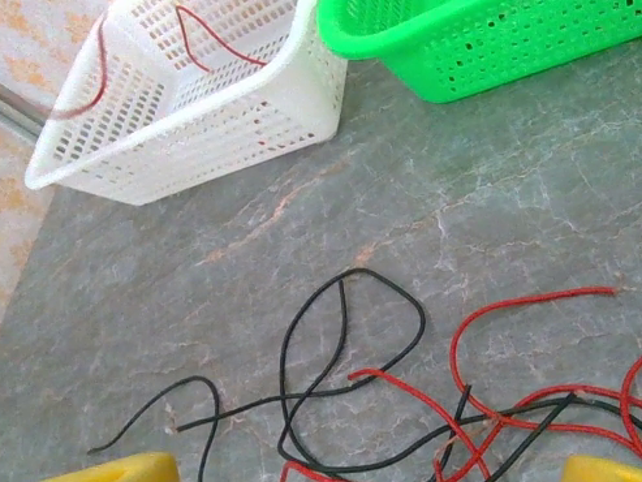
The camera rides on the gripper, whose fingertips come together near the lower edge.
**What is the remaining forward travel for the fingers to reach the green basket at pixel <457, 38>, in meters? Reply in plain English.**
In the pointing direction, the distance still to close between the jaws and the green basket at pixel <457, 38> is 0.276 meters.

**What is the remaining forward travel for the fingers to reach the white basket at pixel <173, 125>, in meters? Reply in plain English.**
In the pointing direction, the distance still to close between the jaws and the white basket at pixel <173, 125> is 0.326 meters.

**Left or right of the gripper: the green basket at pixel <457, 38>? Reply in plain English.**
To center on the green basket at pixel <457, 38>, the arm must translate right.

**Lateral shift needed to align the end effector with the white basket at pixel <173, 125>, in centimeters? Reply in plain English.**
Laterally, the white basket at pixel <173, 125> lies away from the gripper tips by 14.7 centimeters to the left.

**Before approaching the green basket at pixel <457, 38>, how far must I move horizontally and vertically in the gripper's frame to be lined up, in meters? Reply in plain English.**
The alignment correction needed for the green basket at pixel <457, 38> in the gripper's frame is 0.054 meters to the right and 0.074 meters up.

